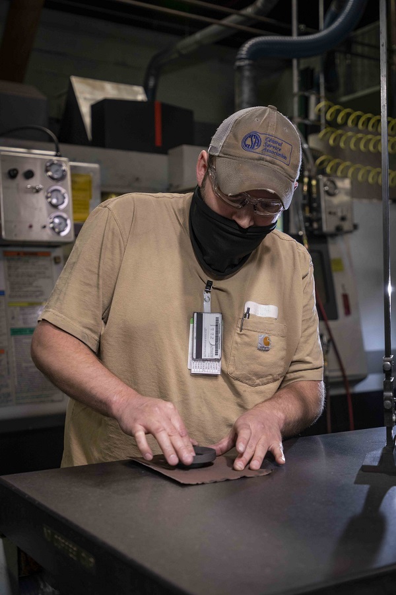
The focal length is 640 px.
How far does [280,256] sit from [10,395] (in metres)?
1.57

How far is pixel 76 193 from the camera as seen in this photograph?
8.91 ft

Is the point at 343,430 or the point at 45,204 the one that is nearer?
the point at 45,204

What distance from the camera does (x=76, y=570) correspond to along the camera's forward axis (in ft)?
2.26

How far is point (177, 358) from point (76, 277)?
9.8 inches

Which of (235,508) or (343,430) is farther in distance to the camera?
(343,430)

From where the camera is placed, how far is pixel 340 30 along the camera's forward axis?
3.59m

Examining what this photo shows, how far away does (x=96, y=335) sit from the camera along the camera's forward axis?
1.22m

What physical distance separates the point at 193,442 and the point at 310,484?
20 centimetres

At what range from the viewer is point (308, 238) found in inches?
136

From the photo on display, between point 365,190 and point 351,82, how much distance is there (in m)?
2.18

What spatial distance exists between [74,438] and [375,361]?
2616mm

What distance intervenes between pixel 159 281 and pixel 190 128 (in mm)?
2397

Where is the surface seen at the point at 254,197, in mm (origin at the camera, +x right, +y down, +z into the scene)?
(104, -185, 1174)

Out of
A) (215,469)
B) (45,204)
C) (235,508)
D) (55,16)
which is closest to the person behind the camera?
(235,508)

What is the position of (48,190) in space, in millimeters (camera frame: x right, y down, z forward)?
(-588, -422, 2502)

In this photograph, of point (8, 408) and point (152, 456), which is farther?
point (8, 408)

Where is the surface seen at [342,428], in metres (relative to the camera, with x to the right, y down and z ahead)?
(0.76, 0.69, 3.35)

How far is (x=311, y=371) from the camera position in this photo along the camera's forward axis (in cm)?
137

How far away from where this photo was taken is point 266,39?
3627 millimetres

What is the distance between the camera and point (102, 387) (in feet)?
3.51

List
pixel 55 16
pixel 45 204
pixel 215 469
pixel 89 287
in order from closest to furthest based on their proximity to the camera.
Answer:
pixel 215 469, pixel 89 287, pixel 45 204, pixel 55 16

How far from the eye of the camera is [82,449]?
130 cm
